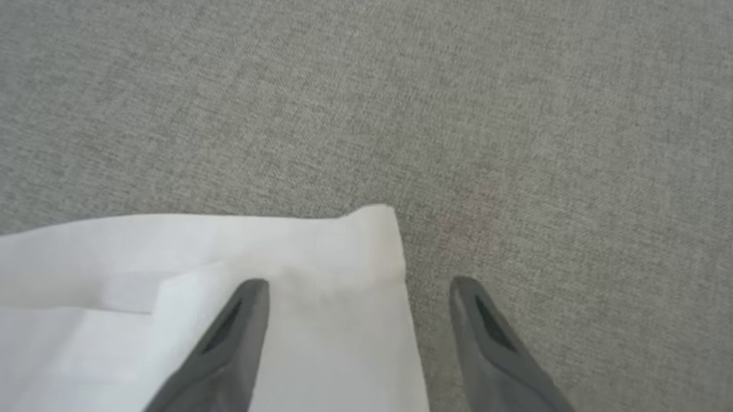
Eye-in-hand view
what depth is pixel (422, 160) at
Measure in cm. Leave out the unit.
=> 13.0
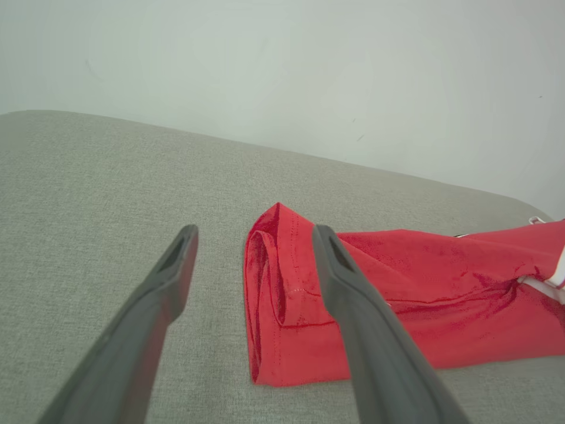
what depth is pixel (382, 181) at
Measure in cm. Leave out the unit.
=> 47.6
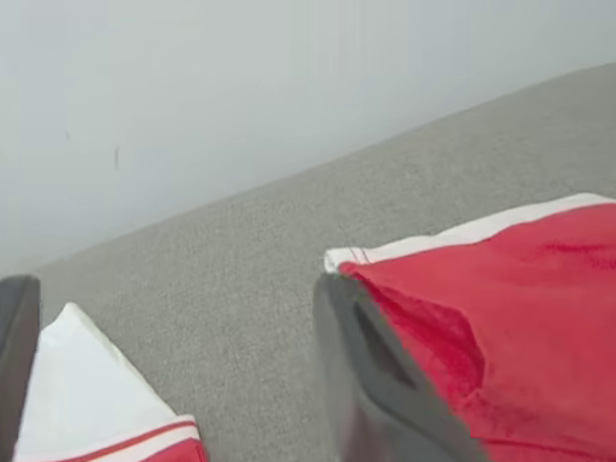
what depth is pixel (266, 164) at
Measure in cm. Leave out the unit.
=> 66.4
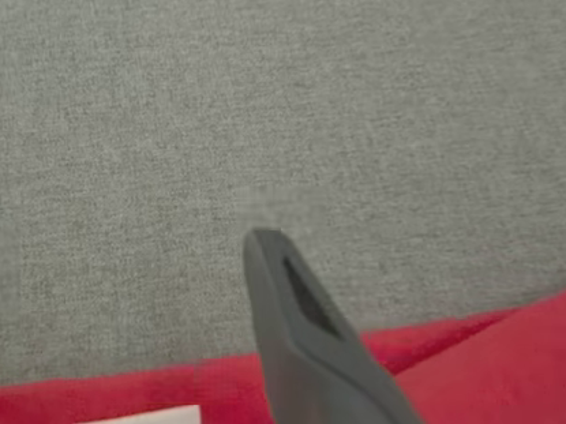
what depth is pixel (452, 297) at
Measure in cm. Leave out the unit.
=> 19.4
